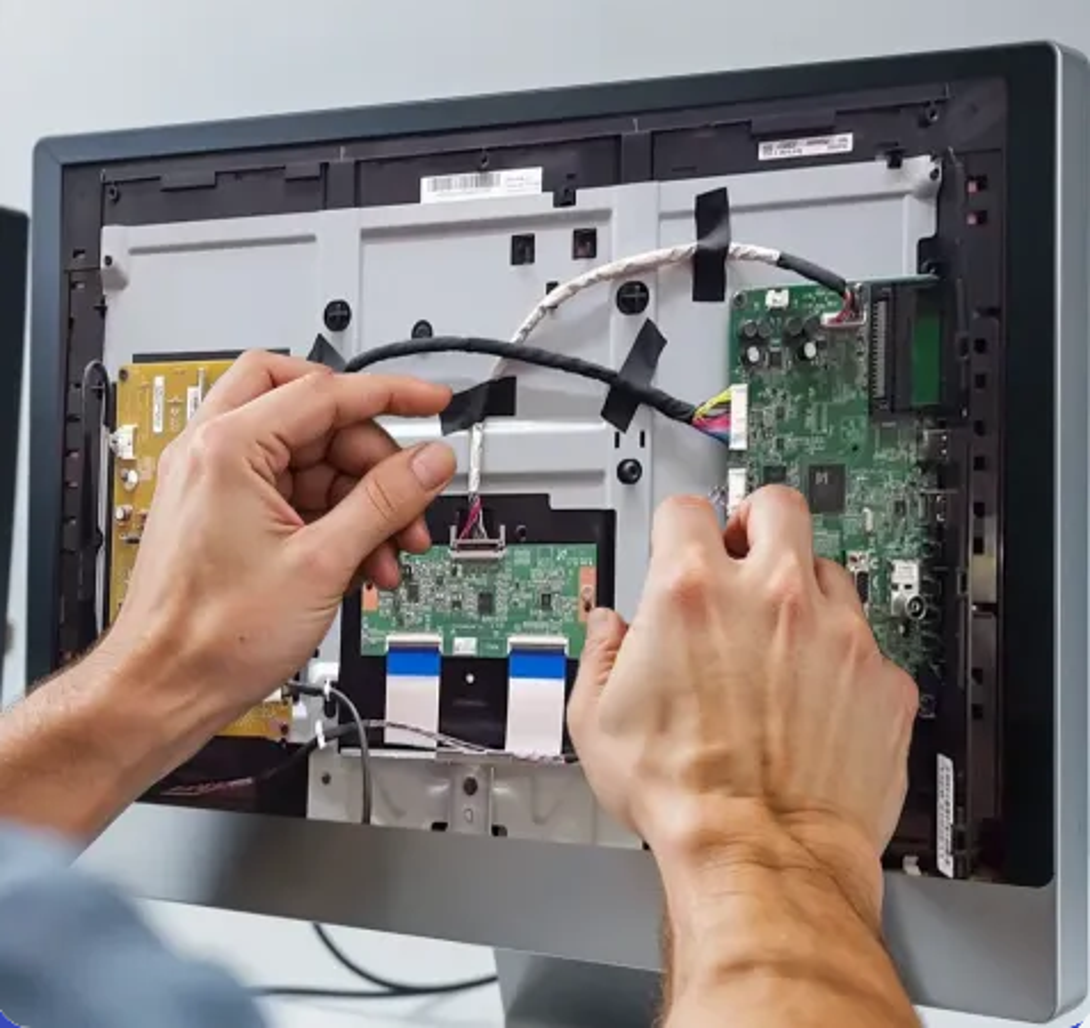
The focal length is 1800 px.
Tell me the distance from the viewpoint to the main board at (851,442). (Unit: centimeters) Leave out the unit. 82.8
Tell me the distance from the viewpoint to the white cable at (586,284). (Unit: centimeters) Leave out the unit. 86.1
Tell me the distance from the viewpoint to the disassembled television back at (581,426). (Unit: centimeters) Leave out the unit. 86.7
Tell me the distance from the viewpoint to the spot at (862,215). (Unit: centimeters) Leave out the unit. 82.9
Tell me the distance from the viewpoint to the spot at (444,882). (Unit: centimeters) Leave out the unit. 84.3
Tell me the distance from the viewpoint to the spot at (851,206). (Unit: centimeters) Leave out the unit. 83.1
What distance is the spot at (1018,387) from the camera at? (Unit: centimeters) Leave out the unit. 78.1
